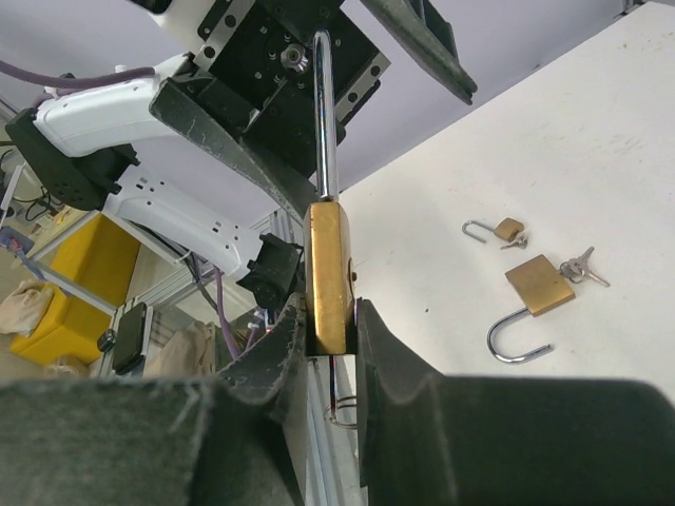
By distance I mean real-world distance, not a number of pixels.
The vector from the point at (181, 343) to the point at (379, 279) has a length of 68.1 centimeters.
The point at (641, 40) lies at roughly 64.4 centimeters from the camera.
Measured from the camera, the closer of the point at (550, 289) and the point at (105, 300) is the point at (550, 289).
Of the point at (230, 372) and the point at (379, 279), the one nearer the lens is the point at (230, 372).
